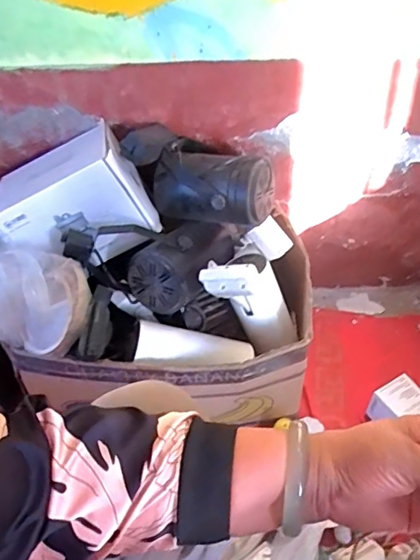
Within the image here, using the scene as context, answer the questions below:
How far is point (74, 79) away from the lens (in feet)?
2.428

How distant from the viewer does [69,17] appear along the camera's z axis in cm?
66.8

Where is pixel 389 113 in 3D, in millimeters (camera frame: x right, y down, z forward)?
(277, -256, 770)

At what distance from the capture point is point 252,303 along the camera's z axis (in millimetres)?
757

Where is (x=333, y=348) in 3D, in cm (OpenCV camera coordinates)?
(25.3, 14.1, 101.1)

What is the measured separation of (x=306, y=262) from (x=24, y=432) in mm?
557

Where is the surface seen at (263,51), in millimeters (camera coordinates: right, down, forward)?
(76, -313, 703)

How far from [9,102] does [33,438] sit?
612mm

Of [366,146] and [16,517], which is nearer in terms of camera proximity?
[16,517]

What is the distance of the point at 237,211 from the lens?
730 mm

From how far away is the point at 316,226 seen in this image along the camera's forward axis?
0.953 meters

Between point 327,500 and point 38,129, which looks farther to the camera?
point 38,129

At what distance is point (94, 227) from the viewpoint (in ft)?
2.474

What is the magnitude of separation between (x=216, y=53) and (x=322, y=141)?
0.220 m

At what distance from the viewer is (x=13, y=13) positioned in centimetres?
66.2

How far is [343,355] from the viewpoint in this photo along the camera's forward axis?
101.0cm

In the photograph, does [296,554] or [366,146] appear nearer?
[296,554]

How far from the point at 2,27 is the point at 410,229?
0.742 meters

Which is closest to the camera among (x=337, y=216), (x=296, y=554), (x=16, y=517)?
(x=16, y=517)

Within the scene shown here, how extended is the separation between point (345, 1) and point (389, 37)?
0.270 feet

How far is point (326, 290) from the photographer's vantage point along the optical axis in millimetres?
1087

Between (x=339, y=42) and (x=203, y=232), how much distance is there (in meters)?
0.331

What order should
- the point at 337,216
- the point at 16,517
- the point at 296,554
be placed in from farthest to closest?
the point at 337,216 > the point at 296,554 > the point at 16,517
